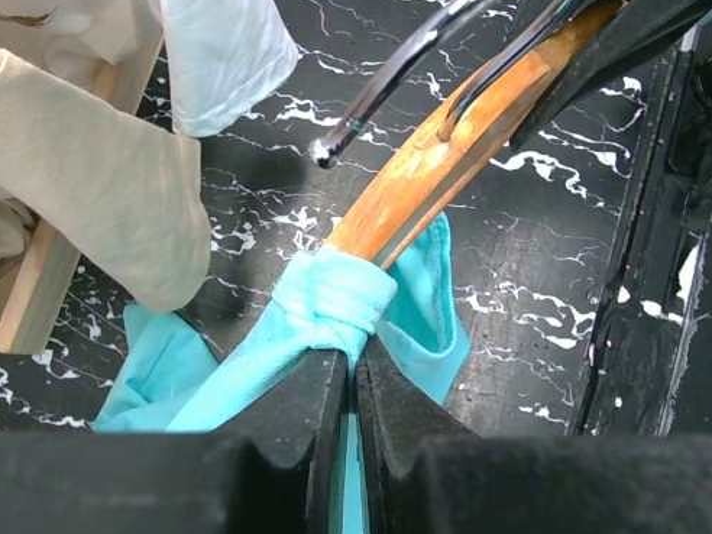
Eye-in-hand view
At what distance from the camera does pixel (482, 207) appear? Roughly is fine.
Roughly 20 inches.
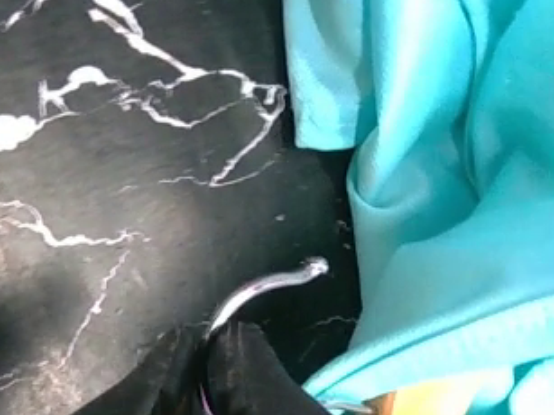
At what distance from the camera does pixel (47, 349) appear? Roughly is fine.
Roughly 7 inches.
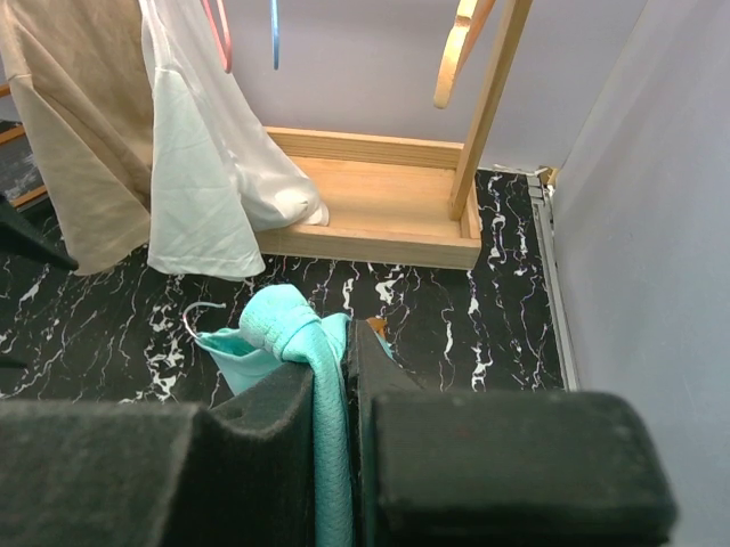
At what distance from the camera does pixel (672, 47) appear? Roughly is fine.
Roughly 20 inches.
